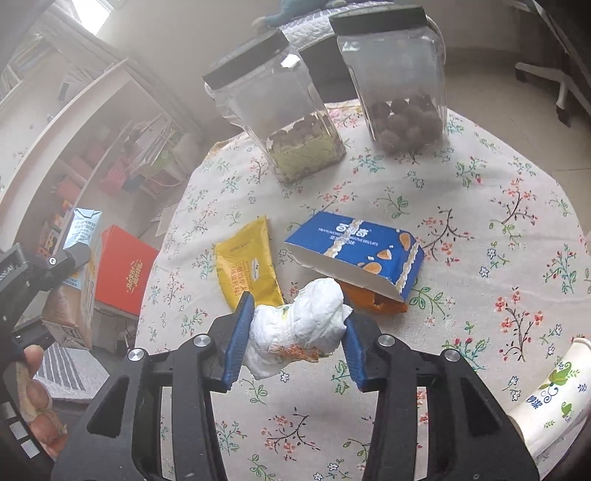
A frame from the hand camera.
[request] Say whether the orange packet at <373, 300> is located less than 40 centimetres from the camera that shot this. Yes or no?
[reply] Yes
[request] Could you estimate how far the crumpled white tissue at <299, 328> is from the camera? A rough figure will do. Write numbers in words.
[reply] Nine centimetres
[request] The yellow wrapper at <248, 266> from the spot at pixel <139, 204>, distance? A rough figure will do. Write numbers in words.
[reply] One hundred thirty-one centimetres
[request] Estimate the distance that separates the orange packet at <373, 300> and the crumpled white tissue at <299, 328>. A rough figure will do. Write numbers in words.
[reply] Eight centimetres
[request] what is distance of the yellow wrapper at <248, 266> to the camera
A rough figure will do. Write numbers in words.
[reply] Twenty-three centimetres
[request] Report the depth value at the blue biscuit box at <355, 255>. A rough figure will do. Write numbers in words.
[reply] Sixteen centimetres
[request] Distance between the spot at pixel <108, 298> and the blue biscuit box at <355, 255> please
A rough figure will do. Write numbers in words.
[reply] Seventy-four centimetres
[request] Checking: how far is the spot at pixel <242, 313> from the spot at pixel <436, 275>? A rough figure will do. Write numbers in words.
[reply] Fifteen centimetres
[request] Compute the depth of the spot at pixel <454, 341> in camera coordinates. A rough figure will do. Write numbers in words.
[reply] Thirteen centimetres
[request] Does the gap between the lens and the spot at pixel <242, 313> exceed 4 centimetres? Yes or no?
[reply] Yes
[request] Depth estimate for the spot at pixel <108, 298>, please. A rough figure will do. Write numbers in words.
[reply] Fifty-two centimetres
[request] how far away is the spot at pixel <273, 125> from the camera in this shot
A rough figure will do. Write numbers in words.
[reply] Twenty-one centimetres
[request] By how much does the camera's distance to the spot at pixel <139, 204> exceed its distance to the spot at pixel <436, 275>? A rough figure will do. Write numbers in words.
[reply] Ninety-nine centimetres
